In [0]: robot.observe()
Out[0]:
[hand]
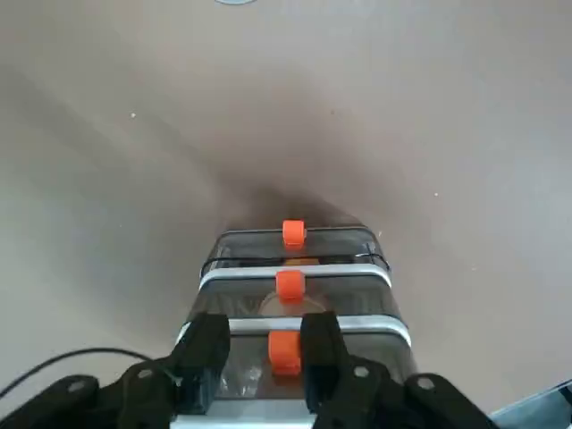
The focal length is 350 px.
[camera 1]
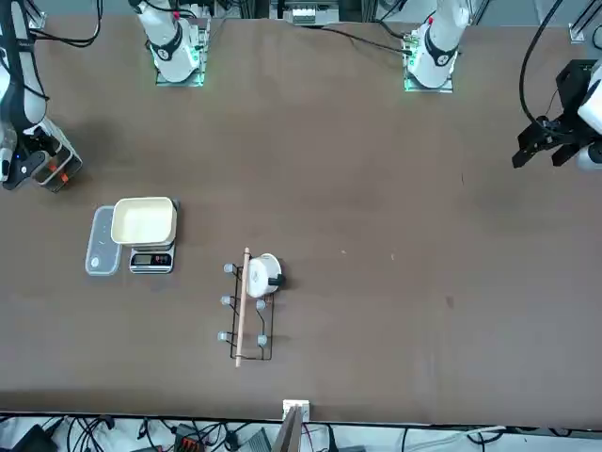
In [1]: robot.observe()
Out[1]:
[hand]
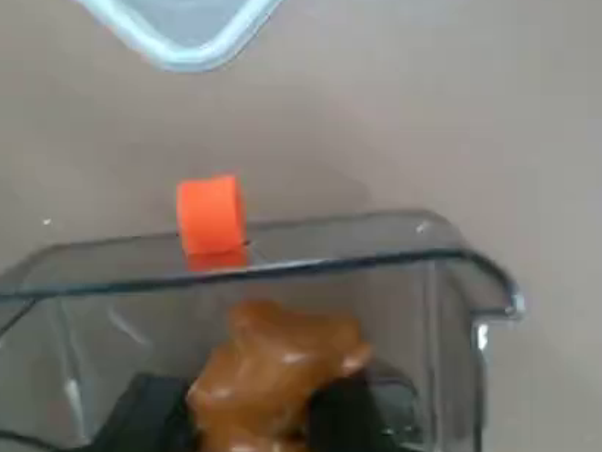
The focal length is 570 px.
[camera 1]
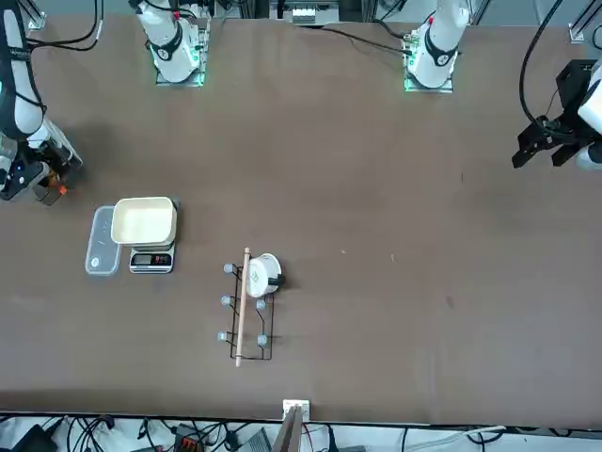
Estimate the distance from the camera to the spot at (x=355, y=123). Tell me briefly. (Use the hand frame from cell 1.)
Close to 0.248 m.
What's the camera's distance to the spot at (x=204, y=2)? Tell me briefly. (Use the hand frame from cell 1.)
Somewhere near 0.233 m.
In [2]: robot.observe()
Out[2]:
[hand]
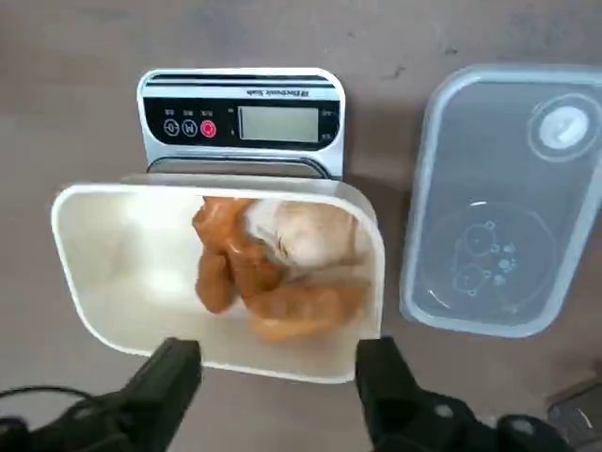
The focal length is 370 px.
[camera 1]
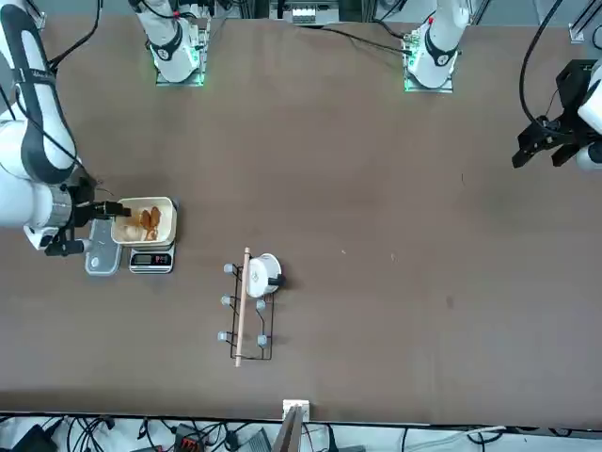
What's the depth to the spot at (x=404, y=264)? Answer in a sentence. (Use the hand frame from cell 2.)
It's roughly 0.280 m from the lens.
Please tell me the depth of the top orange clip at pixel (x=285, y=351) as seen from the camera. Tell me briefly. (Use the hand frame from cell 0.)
Somewhere near 0.163 m.
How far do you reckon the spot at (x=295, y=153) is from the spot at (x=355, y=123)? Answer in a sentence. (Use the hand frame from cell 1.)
They're about 0.029 m apart.
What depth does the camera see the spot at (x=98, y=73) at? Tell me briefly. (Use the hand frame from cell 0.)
0.231 m.
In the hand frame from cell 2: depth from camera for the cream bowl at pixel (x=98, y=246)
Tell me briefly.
Estimated at 0.246 m.
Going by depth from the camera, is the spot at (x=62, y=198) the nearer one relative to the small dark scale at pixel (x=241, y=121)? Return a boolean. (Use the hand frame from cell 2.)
true
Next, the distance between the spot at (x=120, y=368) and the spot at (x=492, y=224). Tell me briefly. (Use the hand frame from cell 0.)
Roughly 0.386 m.
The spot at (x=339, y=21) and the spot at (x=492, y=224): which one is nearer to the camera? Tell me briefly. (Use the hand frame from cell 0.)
Looks like the spot at (x=339, y=21).
